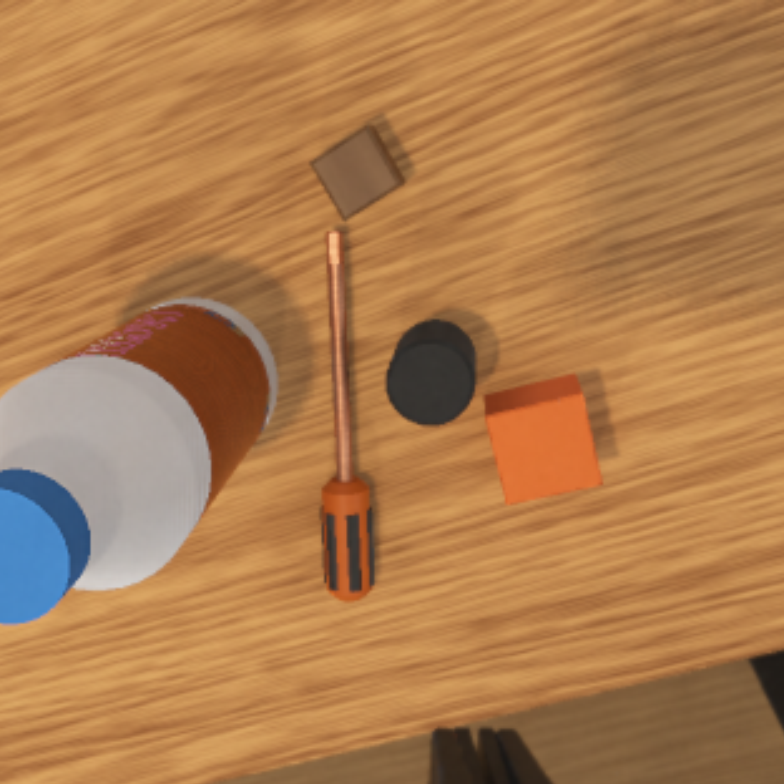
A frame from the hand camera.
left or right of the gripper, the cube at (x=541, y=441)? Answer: Right.
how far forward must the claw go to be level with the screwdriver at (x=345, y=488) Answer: 23 centimeters.
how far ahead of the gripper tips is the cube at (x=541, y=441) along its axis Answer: 21 centimeters.
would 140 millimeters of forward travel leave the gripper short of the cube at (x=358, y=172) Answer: Yes.
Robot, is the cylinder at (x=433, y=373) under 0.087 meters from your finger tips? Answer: No.
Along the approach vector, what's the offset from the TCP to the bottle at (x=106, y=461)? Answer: 13 centimeters.
